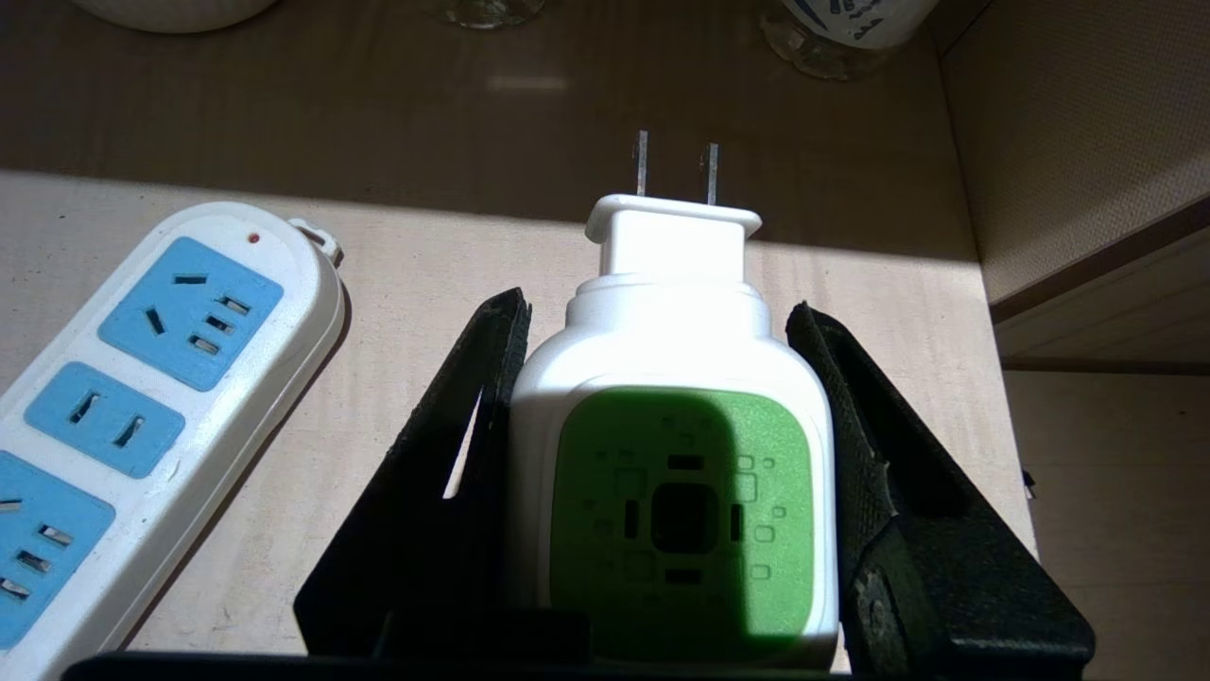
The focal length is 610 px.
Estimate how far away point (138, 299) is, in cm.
17.2
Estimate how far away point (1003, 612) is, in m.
0.062
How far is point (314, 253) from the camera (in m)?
0.187
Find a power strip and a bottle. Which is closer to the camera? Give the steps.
Power strip: at (145, 408), depth ≈ 16.3 cm
Bottle: at (669, 535), depth ≈ 7.6 cm
Depths: 7.6 < 16.3
Closer: bottle
